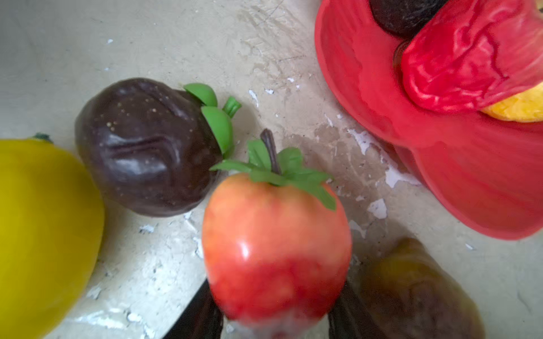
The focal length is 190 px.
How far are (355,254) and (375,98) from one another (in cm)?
11.4

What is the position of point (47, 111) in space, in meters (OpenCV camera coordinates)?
(-0.139, -0.033, 0.119)

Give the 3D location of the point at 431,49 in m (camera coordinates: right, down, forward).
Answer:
(0.106, -0.074, 0.126)

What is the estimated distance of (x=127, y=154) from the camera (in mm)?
71

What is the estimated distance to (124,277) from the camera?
0.110 metres

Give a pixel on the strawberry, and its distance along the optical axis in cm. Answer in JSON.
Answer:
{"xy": [276, 243], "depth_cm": 6.0}

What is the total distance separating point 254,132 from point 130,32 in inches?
4.35

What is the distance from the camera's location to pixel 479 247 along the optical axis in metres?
0.147

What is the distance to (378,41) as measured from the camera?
0.165 metres

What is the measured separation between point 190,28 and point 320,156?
132mm

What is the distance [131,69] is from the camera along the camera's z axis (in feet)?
0.431

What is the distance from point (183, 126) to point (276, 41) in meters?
0.118

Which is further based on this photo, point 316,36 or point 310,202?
point 316,36

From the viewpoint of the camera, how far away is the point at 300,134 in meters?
0.141

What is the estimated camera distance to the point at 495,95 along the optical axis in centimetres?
11.9

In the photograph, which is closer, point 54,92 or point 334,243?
point 334,243

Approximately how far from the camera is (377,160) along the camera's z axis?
14.7 cm
